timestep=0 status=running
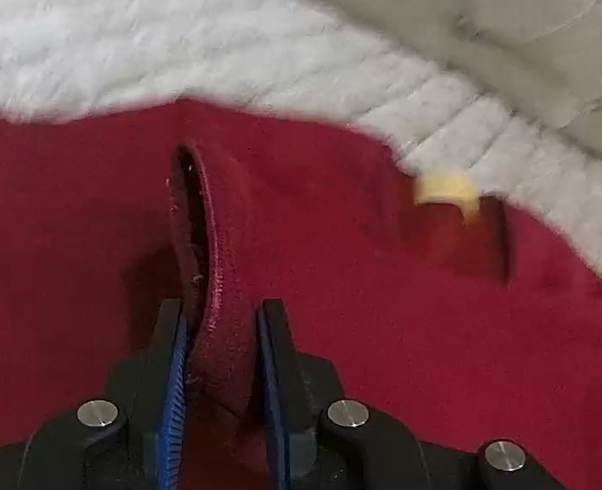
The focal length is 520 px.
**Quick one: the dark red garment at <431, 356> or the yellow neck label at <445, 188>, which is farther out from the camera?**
yellow neck label

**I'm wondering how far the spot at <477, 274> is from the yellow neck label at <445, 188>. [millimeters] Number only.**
52

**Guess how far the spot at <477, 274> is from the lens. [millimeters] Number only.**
256

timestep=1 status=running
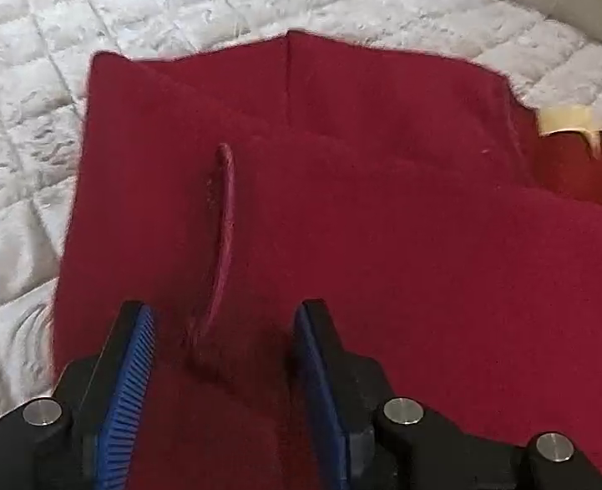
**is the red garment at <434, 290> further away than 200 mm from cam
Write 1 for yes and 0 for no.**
0

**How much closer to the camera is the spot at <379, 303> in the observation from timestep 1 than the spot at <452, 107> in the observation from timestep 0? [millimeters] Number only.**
216

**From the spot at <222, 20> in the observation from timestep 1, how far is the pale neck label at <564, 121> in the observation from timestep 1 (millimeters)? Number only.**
184

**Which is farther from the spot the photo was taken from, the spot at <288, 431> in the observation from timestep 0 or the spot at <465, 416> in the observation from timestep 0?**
spot at <465, 416> in the observation from timestep 0

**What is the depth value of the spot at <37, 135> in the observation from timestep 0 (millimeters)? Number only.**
171

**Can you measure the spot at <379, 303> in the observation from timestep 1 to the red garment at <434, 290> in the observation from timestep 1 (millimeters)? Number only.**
20

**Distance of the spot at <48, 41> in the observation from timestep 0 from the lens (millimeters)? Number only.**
217

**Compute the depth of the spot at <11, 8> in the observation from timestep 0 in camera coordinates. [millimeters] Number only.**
216

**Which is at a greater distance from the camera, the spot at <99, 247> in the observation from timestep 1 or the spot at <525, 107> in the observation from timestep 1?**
spot at <525, 107> in the observation from timestep 1

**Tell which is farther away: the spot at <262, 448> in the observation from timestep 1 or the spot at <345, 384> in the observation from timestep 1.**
spot at <262, 448> in the observation from timestep 1

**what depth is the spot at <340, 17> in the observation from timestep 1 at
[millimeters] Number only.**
257

